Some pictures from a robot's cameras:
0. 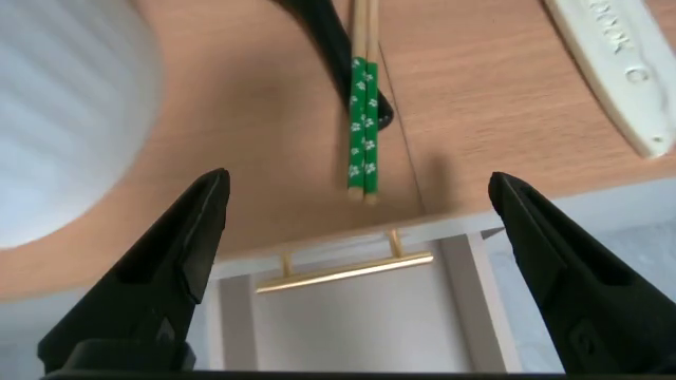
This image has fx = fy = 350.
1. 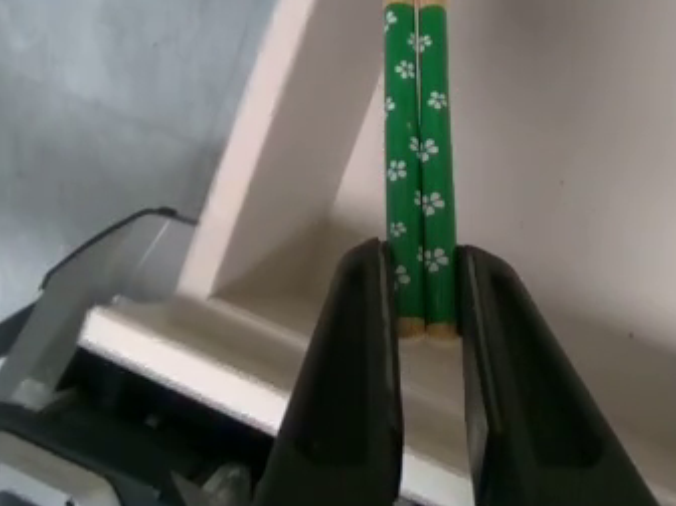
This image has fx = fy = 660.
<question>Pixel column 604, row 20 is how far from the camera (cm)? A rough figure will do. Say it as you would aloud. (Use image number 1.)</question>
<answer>forty-two centimetres</answer>
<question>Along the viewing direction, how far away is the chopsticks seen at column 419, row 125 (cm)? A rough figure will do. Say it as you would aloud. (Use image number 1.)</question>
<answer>sixteen centimetres</answer>
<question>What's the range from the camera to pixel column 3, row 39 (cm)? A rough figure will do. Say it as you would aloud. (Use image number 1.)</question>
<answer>one hundred three centimetres</answer>
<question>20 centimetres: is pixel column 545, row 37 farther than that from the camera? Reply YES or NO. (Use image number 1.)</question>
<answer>YES</answer>
